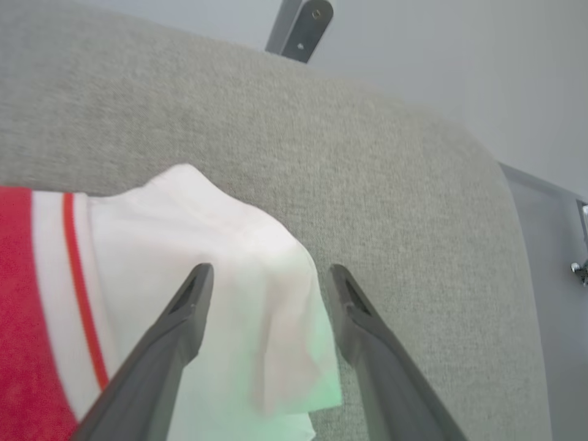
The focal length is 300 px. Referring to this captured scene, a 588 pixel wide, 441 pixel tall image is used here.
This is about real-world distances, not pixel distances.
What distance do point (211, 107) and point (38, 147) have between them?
10.1cm

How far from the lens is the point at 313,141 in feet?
0.667

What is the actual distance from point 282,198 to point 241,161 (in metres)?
0.035

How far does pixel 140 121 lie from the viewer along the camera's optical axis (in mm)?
179

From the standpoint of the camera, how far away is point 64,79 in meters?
0.169

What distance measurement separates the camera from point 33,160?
0.491ft

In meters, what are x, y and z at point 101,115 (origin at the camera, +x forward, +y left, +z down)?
(0.172, 0.117, -0.064)

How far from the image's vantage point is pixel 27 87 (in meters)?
0.159

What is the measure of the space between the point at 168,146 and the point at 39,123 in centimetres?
7.2

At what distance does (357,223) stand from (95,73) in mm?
190

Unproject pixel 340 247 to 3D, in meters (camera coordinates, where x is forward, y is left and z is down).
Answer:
(0.199, -0.029, 0.017)

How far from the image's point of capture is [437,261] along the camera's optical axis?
20.4 cm

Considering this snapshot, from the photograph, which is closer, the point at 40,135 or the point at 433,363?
the point at 40,135

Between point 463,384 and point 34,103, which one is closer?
point 34,103

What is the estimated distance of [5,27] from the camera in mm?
157

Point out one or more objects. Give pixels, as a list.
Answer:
- white panel (242, 245)

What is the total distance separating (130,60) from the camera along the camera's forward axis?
0.178 m
